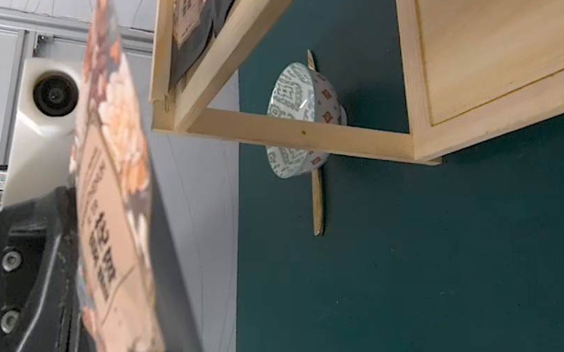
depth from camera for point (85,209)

113 millimeters

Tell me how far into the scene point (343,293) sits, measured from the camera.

500 millimeters

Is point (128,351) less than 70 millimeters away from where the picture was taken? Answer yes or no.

No

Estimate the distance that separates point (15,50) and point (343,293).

621 millimeters

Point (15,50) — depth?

709 millimeters

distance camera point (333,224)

526 millimeters

